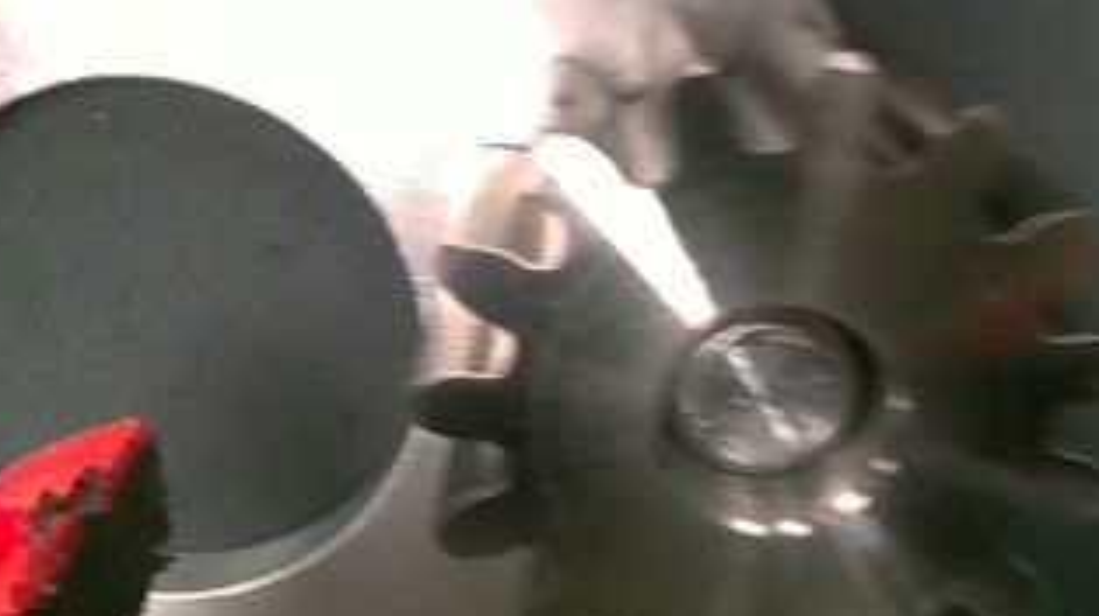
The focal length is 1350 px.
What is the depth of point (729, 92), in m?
0.093
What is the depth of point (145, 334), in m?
0.130
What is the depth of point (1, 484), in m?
0.084
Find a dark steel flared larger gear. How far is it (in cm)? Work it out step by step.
Location: (761, 428)
Endpoints: (451, 476), (1065, 332)
Span in the image = sqrt((1065 - 451)^2 + (476 - 332)^2) = 631 px
Physical span: about 4.5 cm
Depth = focal length * physical span / span in the image = 1350 * 4.5 / 631 = 9.6 cm
